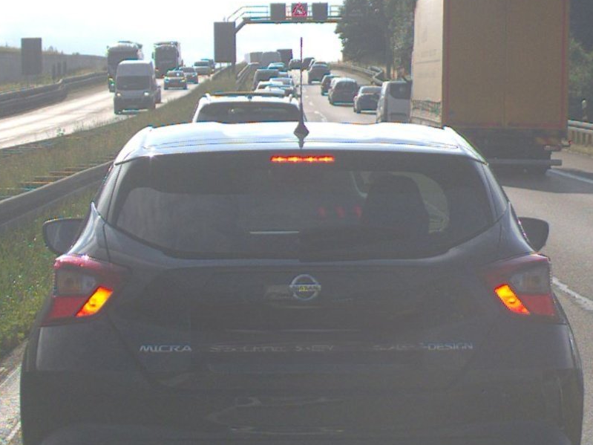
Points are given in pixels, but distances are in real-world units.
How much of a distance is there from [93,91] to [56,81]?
113 mm

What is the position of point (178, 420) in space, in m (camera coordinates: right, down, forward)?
(-0.35, 0.58, 7.60)

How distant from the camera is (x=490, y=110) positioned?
167 ft

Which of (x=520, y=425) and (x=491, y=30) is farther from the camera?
(x=491, y=30)

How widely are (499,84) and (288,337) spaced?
4363 centimetres

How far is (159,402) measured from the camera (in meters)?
7.44

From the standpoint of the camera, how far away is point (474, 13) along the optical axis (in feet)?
166

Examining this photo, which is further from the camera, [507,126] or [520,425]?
[507,126]

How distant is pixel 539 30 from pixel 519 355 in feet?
143

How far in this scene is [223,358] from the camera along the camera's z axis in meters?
7.24

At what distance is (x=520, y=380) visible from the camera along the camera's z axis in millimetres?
7494

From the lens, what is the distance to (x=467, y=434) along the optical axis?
295 inches

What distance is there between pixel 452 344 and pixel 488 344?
0.39 feet

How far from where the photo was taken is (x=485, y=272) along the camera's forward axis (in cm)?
748

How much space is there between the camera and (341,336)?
7.44 meters

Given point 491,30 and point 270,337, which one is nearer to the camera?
point 270,337

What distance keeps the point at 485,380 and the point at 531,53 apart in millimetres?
43534

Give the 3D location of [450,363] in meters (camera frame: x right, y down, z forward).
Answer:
(0.45, 0.41, 7.49)

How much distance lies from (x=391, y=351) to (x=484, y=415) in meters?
0.33

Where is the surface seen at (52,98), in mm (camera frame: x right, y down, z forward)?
(-728, -368, 7613)

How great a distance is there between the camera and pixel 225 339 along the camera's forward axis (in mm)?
7182
